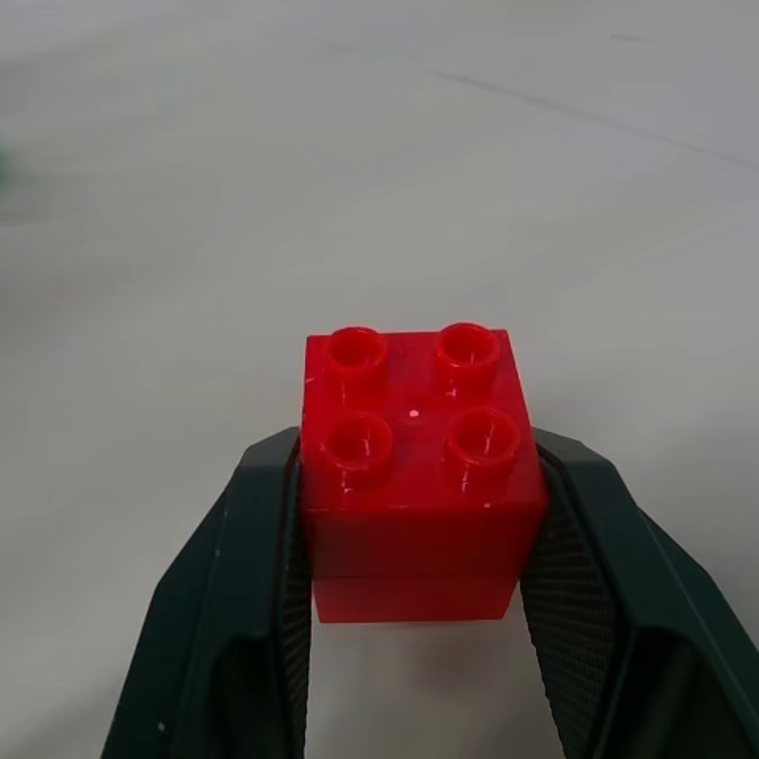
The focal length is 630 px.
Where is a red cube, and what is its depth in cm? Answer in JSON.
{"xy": [416, 460], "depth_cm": 7.8}
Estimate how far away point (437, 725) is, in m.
0.083
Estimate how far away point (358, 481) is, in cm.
7.4
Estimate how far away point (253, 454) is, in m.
0.079
